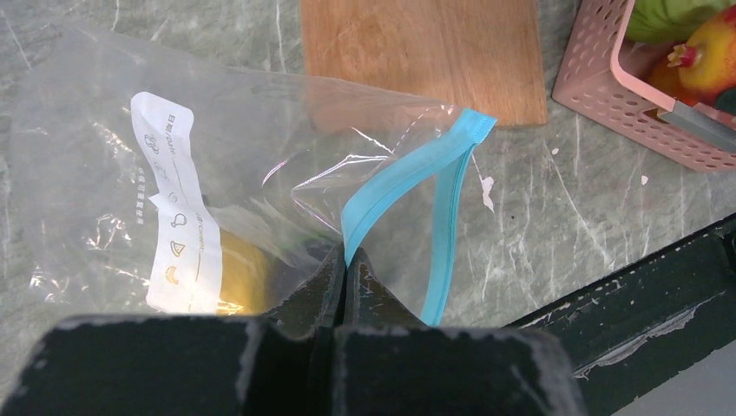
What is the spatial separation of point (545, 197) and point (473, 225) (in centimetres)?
8.0

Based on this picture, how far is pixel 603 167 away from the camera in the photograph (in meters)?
0.37

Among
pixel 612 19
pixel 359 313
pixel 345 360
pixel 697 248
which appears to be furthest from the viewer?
pixel 697 248

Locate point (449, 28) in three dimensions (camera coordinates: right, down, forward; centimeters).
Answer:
(7.3, -16.3, 33.2)

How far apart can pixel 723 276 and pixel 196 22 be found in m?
0.57

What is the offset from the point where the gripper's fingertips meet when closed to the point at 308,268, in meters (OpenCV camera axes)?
(-0.041, 0.030, 0.156)

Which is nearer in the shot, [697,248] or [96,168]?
[96,168]

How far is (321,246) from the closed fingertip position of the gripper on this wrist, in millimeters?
168

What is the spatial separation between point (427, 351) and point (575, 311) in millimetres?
390

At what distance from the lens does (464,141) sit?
14.9cm

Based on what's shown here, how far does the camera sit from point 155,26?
0.30 meters

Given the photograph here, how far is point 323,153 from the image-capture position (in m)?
0.32

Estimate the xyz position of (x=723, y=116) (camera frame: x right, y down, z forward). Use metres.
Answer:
(0.292, -0.077, 0.303)

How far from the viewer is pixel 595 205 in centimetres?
36.8

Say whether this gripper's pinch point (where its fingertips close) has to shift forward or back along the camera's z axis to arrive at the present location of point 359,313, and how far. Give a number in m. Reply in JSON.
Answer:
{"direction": "back", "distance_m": 0.067}

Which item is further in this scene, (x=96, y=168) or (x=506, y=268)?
(x=506, y=268)

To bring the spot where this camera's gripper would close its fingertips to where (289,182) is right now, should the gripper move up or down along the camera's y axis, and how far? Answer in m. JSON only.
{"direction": "up", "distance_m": 0.041}

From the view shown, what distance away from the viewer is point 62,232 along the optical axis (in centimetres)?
27.8

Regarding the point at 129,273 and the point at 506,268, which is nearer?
the point at 129,273

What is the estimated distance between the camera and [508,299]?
0.35 meters

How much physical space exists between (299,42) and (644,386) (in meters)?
0.46

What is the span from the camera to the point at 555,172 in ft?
1.19

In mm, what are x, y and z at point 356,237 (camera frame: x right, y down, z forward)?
(-4, 9, 128)

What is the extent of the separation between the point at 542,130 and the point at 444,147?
261 millimetres

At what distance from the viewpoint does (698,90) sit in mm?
282

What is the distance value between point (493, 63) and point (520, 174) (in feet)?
0.34

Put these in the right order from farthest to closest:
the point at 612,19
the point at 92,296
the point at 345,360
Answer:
the point at 612,19 → the point at 92,296 → the point at 345,360
